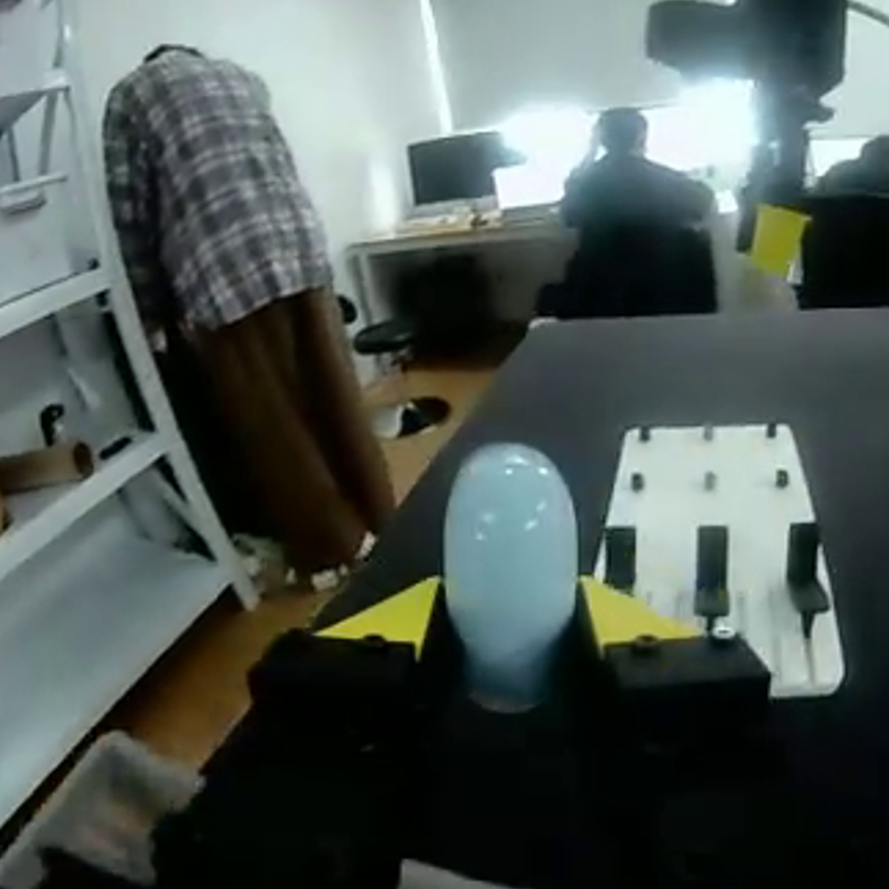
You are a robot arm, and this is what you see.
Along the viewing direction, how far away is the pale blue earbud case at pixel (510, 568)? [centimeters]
10.1
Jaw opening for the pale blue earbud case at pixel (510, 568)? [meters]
0.026
